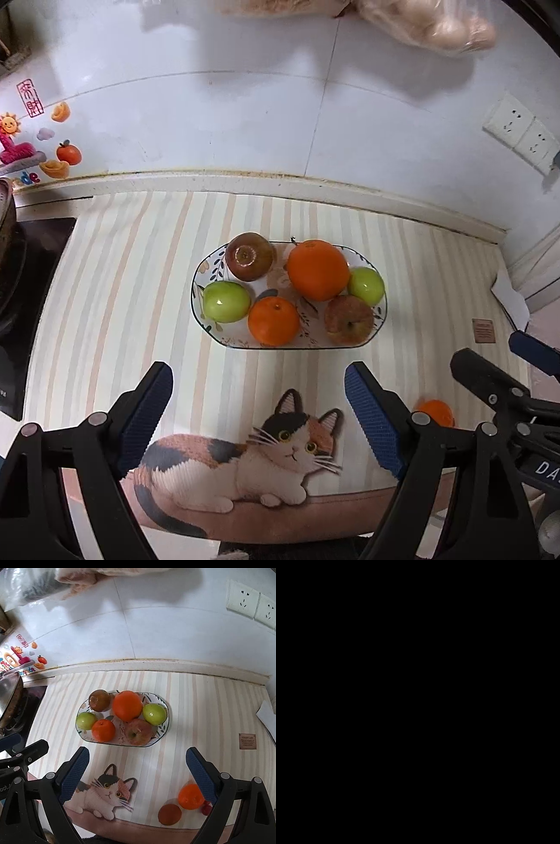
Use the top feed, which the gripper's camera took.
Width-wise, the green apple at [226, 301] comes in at 6.0 centimeters.
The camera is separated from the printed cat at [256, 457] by 28.8 centimeters.
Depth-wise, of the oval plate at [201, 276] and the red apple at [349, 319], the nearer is the red apple.
